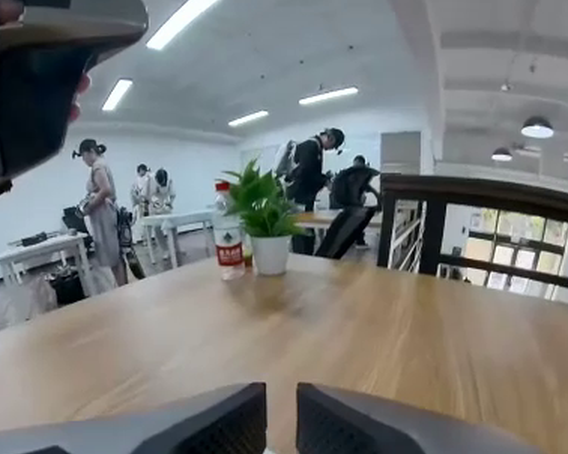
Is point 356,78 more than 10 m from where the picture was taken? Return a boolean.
false
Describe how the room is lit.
The room is brightly lit by long white ceiling lights, with daylight also visible through the windows on the right.
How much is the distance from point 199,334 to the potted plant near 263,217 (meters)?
0.34 m
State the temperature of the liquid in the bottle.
I can't tell the liquid's temperature from a photo.
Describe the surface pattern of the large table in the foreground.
It has a light brown wood-grain pattern with faint streaks.
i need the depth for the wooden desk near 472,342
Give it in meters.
0.28 m
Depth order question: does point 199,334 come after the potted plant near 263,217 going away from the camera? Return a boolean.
false
